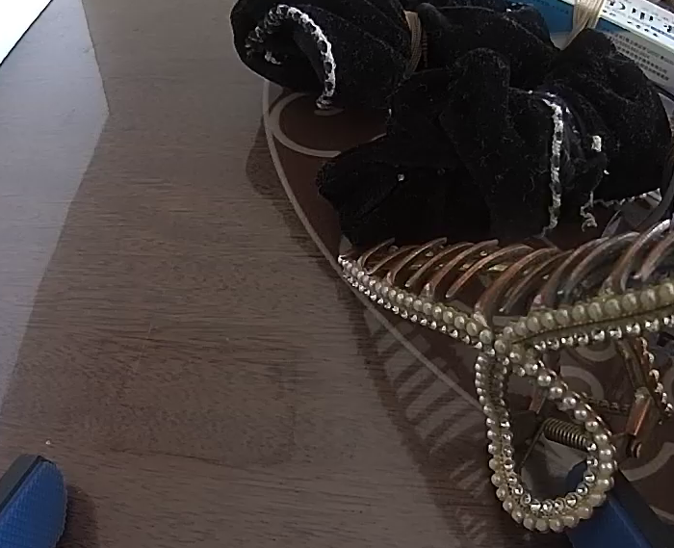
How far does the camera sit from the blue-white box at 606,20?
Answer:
Close to 0.192 meters.
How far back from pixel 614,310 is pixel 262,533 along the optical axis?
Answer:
Roughly 0.033 meters farther from the camera.
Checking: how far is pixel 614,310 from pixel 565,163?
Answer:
I get 0.060 meters.
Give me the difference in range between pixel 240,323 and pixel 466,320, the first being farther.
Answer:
0.036 meters behind.
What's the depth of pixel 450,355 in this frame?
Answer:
The camera is 0.132 meters from pixel 450,355.
